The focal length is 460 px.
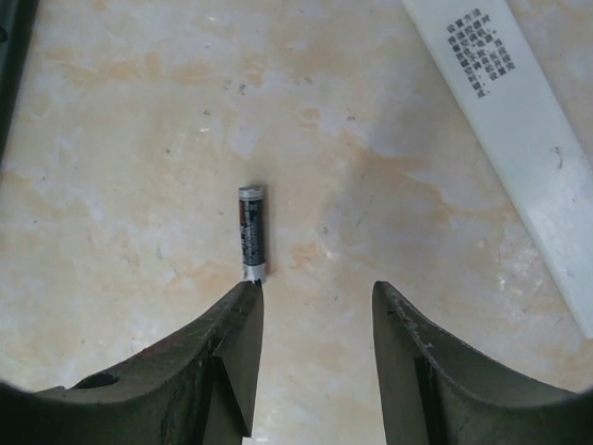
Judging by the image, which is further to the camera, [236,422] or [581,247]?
[581,247]

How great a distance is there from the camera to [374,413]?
20.9cm

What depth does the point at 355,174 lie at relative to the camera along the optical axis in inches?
7.24

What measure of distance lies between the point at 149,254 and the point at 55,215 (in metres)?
0.05

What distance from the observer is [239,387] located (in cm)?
11.3

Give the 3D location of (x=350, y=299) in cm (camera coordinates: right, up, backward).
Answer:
(2.3, -3.3, -19.8)

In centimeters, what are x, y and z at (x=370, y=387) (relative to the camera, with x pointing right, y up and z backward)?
(3.4, -7.5, -20.6)

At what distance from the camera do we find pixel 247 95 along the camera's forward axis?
7.48 inches

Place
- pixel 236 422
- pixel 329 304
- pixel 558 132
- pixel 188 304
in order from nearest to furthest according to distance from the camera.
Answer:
pixel 236 422
pixel 558 132
pixel 329 304
pixel 188 304

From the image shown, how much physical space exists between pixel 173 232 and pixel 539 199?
6.14 inches

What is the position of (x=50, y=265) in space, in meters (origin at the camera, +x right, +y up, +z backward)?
(-0.127, -0.022, -0.247)

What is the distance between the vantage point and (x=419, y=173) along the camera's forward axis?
0.18 m

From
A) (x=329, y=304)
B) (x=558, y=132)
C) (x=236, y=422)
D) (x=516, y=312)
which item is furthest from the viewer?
(x=329, y=304)

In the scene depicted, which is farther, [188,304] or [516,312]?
[188,304]

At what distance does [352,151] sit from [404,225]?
1.43 inches

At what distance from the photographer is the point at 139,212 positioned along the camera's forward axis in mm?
221

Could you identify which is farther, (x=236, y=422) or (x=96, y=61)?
(x=96, y=61)

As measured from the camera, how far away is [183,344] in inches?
3.66

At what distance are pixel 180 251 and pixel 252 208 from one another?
48 mm

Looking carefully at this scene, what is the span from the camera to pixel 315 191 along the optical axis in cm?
19.1

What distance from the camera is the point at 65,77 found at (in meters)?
0.21

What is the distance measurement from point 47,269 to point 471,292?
21.1cm

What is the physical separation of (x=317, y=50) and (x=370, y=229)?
0.07m
